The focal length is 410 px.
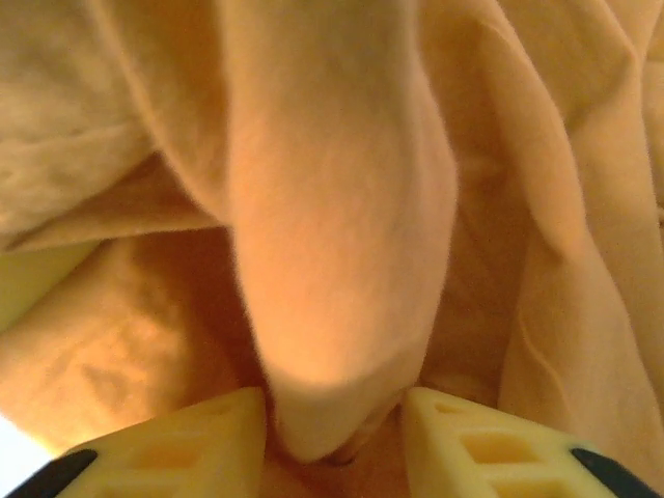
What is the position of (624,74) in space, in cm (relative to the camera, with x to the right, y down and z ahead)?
(7.5, -4.6, 10.3)

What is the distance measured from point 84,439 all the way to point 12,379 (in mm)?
19

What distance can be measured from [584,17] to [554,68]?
0.013m

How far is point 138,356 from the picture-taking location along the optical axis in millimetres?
88

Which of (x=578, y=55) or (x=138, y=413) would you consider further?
(x=578, y=55)

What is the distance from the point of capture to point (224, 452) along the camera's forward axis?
64 millimetres

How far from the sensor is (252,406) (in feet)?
0.266

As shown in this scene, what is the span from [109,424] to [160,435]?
0.023m

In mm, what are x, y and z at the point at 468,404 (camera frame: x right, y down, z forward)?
(27, 30, 80)

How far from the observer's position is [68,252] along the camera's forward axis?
0.074 m

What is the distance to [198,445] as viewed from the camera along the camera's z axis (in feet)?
0.225

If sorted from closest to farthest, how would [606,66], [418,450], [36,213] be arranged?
[36,213] → [418,450] → [606,66]

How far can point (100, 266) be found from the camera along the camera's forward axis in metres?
0.085

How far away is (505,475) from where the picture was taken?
0.058 metres

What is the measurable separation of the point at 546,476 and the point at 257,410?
0.053m

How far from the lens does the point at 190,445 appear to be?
6.9cm

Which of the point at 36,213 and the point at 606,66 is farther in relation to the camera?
the point at 606,66
